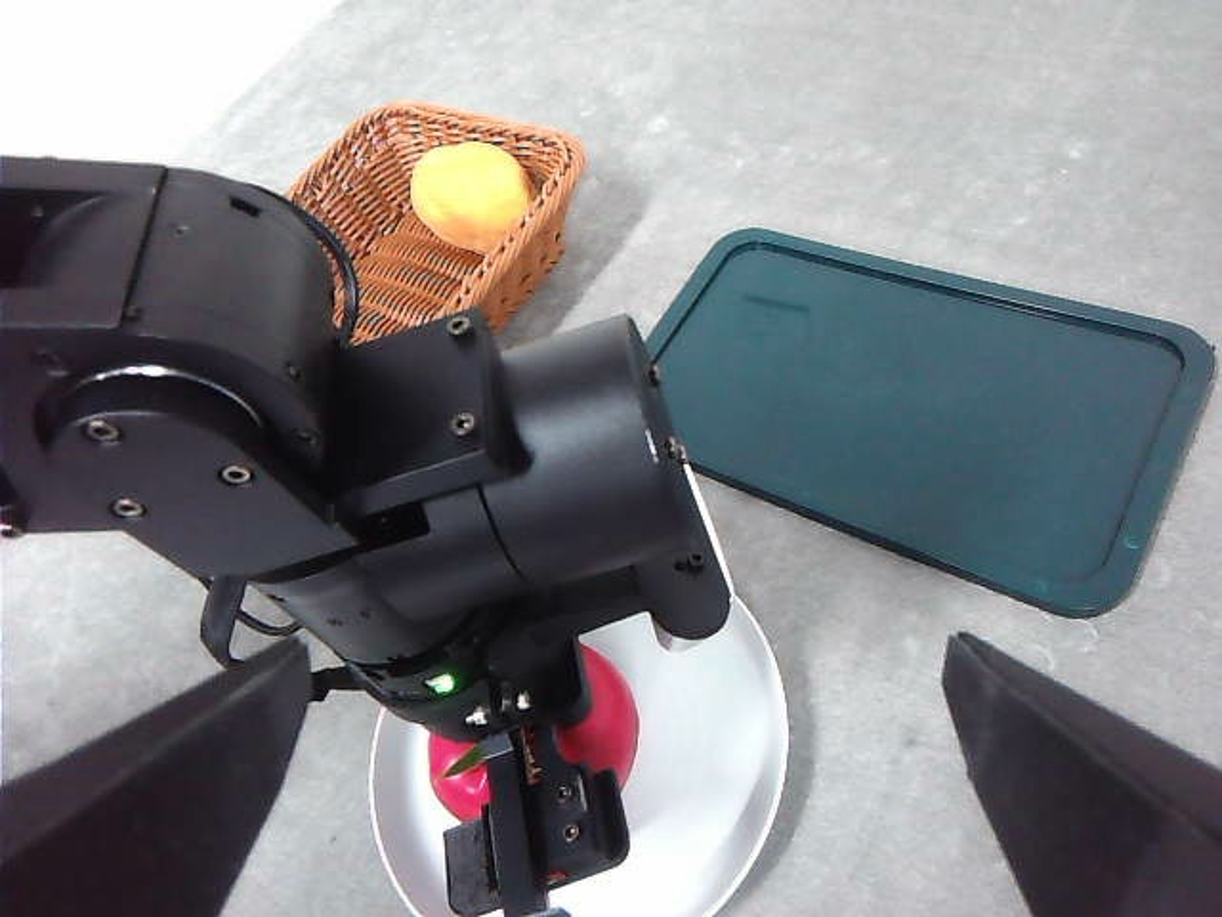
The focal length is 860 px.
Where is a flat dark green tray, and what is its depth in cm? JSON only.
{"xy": [936, 411], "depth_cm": 42.7}
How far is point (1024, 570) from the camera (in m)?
0.37
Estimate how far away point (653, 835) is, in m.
0.35
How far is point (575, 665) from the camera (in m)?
0.28
